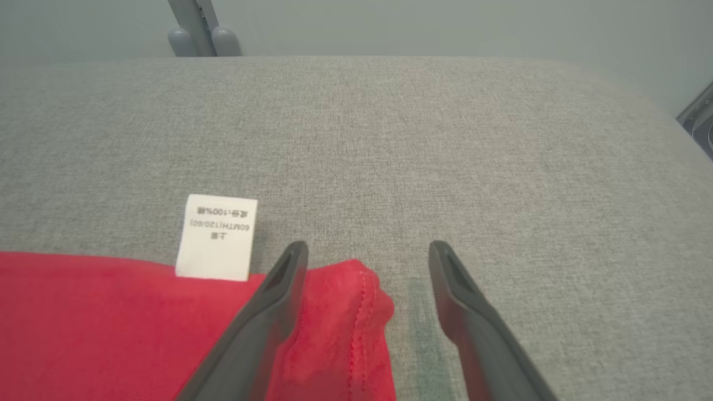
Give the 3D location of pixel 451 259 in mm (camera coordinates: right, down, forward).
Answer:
(29, 18, 91)

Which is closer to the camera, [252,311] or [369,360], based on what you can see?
[252,311]

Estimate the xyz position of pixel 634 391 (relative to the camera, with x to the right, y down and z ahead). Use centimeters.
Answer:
(10.5, 7.2, 10.1)

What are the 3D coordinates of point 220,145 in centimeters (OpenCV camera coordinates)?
(-7.4, -3.0, 16.7)

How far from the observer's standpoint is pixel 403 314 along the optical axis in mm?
114

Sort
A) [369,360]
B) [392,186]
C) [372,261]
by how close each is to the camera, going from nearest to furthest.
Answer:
[369,360] < [372,261] < [392,186]

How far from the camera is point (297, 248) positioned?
98mm

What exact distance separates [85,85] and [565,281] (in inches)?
12.08

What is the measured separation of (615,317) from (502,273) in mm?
49

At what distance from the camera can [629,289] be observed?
0.412 ft

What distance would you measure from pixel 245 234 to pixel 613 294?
0.16 metres

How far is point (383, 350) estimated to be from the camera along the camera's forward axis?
104 millimetres

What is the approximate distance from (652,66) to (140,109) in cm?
75.9

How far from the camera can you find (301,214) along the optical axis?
0.14m

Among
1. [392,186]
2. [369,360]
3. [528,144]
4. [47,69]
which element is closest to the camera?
[369,360]

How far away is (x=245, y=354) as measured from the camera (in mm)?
62

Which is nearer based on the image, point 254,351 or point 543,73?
point 254,351

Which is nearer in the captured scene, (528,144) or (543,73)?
(528,144)

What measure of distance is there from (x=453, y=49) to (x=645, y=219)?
451mm

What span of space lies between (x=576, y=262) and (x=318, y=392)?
0.407ft

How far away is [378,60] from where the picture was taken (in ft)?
0.78

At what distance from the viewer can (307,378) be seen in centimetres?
9.1

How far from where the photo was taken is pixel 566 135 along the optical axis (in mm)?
186
